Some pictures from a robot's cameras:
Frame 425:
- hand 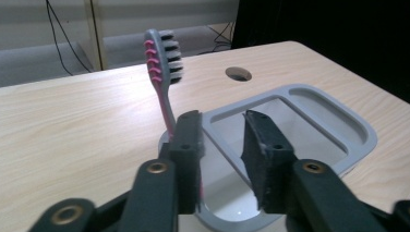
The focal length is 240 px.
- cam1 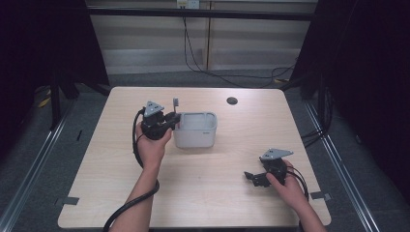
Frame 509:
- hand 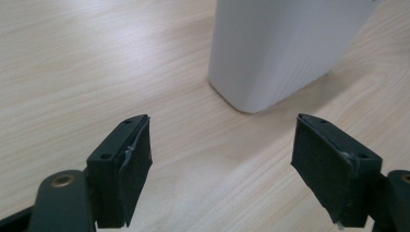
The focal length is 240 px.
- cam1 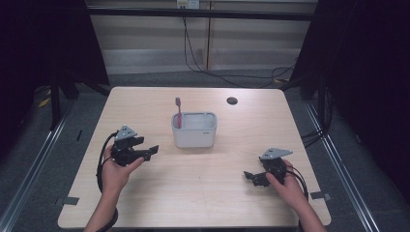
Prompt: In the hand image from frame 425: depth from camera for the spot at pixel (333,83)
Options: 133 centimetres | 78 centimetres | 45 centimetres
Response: 45 centimetres

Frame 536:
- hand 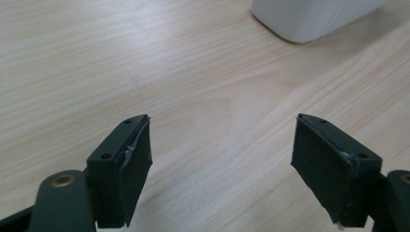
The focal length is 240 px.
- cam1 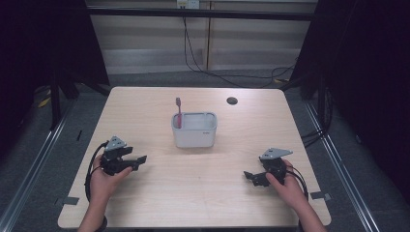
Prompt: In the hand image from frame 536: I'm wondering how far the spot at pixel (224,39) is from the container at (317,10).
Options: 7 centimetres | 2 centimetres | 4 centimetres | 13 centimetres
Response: 7 centimetres

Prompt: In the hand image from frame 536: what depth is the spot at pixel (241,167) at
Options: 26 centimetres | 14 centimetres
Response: 14 centimetres

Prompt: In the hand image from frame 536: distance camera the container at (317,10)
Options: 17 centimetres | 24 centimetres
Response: 17 centimetres

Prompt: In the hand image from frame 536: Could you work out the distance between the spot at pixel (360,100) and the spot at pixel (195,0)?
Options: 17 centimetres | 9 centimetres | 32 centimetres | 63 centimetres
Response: 17 centimetres

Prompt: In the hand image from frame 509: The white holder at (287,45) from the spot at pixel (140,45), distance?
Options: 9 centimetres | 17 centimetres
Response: 17 centimetres

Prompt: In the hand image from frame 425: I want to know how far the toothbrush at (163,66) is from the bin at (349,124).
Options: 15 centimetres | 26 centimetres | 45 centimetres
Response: 15 centimetres

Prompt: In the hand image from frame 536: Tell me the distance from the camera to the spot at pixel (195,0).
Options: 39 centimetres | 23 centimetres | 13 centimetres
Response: 23 centimetres

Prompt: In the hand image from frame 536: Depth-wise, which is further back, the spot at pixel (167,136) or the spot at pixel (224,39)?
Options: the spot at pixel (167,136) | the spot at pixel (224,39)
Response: the spot at pixel (224,39)

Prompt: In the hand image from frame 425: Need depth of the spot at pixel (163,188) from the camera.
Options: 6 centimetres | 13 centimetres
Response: 6 centimetres

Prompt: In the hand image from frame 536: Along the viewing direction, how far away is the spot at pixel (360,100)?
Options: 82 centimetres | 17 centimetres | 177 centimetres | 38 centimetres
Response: 17 centimetres

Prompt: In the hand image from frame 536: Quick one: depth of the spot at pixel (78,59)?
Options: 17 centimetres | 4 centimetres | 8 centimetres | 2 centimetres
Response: 17 centimetres

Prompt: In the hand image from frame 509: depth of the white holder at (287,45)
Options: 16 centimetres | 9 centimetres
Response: 16 centimetres

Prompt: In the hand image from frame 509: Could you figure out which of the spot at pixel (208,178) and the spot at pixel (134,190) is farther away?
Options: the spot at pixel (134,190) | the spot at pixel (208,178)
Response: the spot at pixel (208,178)

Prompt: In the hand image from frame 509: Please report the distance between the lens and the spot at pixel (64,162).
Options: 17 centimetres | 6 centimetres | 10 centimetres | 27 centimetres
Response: 17 centimetres

